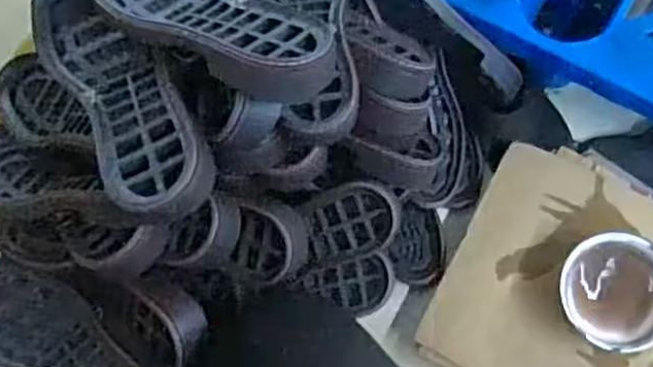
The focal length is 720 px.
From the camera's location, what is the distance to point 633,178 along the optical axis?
784 mm

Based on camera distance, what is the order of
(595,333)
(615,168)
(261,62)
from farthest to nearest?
(615,168)
(595,333)
(261,62)

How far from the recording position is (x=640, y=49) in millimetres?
732

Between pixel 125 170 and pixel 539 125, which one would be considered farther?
pixel 539 125

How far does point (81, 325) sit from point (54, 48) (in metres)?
0.257

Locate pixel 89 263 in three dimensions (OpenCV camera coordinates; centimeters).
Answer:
(-19.0, 6.3, 63.1)

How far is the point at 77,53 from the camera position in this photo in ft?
2.006

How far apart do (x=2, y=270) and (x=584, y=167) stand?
60.4 cm

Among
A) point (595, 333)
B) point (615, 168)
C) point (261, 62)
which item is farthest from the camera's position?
point (615, 168)

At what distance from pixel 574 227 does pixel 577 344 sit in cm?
12.4

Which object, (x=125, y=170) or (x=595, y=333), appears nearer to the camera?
(x=125, y=170)

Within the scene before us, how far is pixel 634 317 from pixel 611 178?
5.98 inches

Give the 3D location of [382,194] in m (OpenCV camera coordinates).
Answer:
(0.055, 0.010, 0.682)

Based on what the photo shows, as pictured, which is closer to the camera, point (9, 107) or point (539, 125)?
point (9, 107)

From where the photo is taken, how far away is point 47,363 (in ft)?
2.314

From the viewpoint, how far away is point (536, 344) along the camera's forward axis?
0.744 metres

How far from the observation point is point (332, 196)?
696 millimetres

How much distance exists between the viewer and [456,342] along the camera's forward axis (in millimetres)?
752

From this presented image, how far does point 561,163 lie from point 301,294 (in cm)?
32.9

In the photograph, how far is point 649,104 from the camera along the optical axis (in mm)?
721

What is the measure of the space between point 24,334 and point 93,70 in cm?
27.0

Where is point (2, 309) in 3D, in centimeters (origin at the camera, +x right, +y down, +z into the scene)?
(-29.6, 11.5, 73.4)

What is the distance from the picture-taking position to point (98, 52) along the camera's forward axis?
0.610 meters
